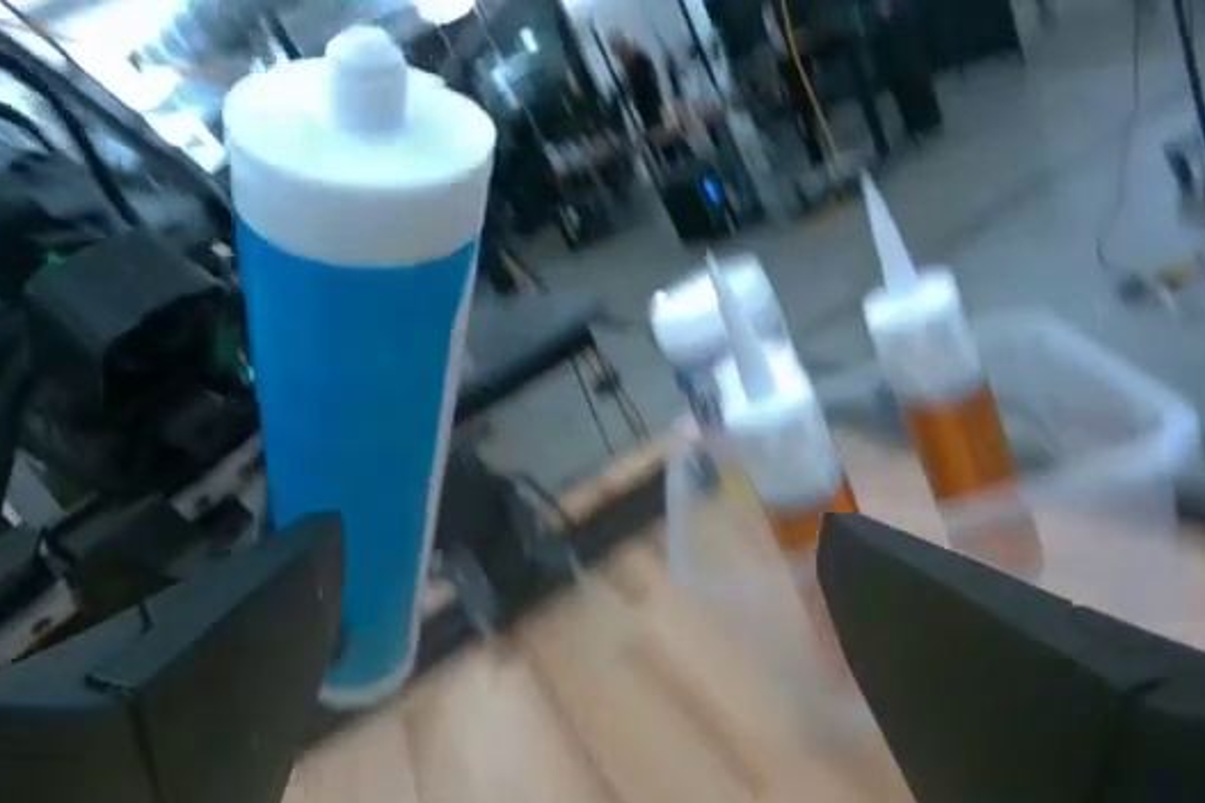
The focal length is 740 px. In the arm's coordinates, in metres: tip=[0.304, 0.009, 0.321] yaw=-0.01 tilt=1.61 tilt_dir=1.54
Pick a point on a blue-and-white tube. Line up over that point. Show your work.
Blue-and-white tube: at (357, 145)
Going straight down, the gripper lands: below the image
Error right in the image: about -0.007 m
Error up in the image: about 0.038 m
Image right, in the arm's axes = (cos(yaw), sin(yaw)) = (cos(-0.01), sin(-0.01)) = (1.000, -0.010)
Image up, in the arm's axes = (-sin(yaw), cos(yaw)) = (0.010, 1.000)
Move = error right * image right + error up * image up = -0.007 * (1.000, -0.010) + 0.038 * (0.010, 1.000) = (-0.007, 0.038) m
New position = tip + move = (0.304, 0.009) + (-0.007, 0.038) = (0.297, 0.047) m
Distance to move = sqrt((-0.007)^2 + 0.038^2) = 0.039 m
Lined up before moving (within 0.02 m)? 0.039 >= 0.02, so no
